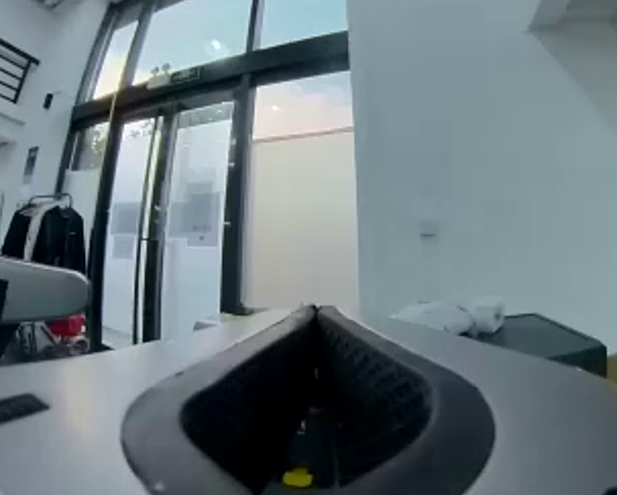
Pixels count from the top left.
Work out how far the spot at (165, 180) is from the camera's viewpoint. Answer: Its depth is about 2.46 metres.
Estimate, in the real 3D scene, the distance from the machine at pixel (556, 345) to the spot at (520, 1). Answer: They're about 1.91 metres apart.
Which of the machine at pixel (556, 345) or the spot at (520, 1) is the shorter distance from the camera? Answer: The machine at pixel (556, 345) is nearer the lens.
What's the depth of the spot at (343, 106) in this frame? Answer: About 1.98 metres.
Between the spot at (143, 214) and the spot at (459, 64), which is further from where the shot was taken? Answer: The spot at (143, 214) sits farther back.
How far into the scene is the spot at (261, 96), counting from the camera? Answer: That's 2.21 metres.
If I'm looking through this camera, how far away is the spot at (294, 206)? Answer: Somewhere near 2.09 metres.
